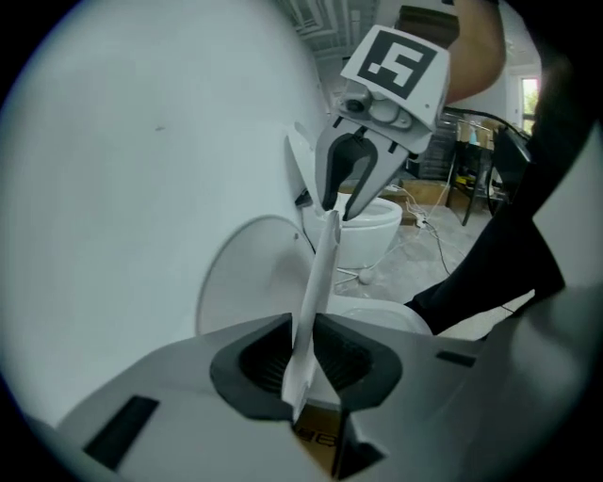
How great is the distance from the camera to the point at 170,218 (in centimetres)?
24.7

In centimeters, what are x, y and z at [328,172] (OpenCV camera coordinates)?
(3.2, -8.4, 15.8)

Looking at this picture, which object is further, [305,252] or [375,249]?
[375,249]

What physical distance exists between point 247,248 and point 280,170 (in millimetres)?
621

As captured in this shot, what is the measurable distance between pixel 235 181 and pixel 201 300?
0.42 meters

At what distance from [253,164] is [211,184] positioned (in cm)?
22.4

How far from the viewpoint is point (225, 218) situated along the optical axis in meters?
0.40

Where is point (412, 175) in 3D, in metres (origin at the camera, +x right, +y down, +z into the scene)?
(1.432, -0.866, 1.460)

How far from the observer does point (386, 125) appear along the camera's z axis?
104 mm

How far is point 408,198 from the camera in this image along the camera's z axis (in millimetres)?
1397

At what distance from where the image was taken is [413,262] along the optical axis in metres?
0.95

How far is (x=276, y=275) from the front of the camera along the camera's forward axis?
10.19 inches

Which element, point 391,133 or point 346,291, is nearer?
point 391,133

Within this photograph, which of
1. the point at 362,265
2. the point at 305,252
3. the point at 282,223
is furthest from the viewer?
the point at 362,265

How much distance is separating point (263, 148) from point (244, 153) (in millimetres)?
137

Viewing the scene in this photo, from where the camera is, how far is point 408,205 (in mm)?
1338

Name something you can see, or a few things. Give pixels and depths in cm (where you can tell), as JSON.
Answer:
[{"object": "toilet seat", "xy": [317, 283]}, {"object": "upright lid", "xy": [248, 283], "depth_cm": 19.4}]

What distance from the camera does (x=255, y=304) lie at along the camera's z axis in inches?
8.05
